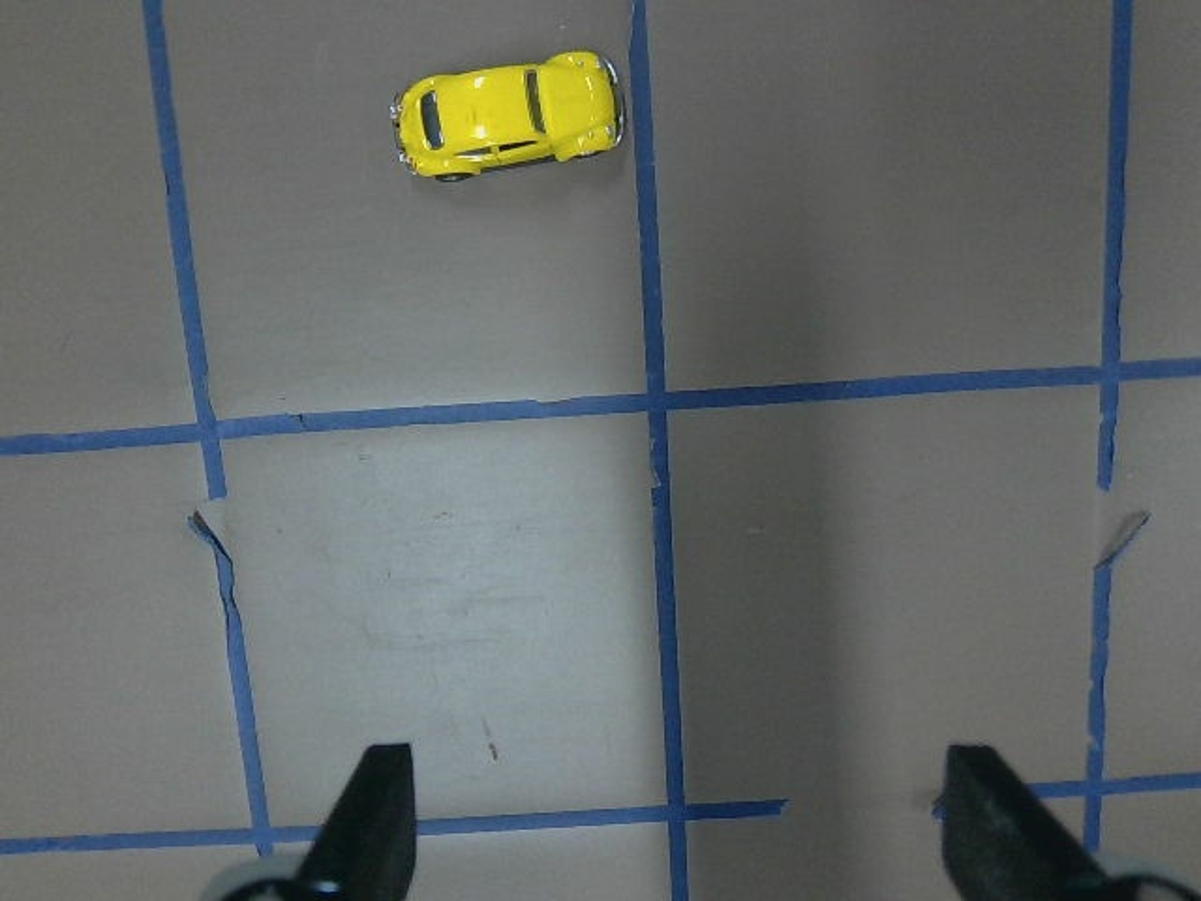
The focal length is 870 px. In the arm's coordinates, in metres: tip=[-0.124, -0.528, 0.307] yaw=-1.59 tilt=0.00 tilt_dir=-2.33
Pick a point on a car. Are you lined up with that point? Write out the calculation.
Car: pixel (470, 122)
Where the gripper would land: (631, 492)
Error right in the image ≈ -0.074 m
Error up in the image ≈ 0.186 m
Image right, in the arm's axes = (cos(yaw), sin(yaw)) = (cos(-1.59), sin(-1.59)) = (-0.019, -1.000)
Image up, in the arm's axes = (-sin(yaw), cos(yaw)) = (1.000, -0.019)
Move = error right × image right + error up × image up = -0.074 × (-0.019, -1.000) + 0.186 × (1.000, -0.019) = (0.187, 0.070) m
New position = tip + move = (-0.124, -0.528) + (0.187, 0.070) = (0.063, -0.458) m
Distance to move = √(0.187² + 0.070²) = 0.200 m
Lined up (within 0.02 m)? 0.200 ≥ 0.02, so no
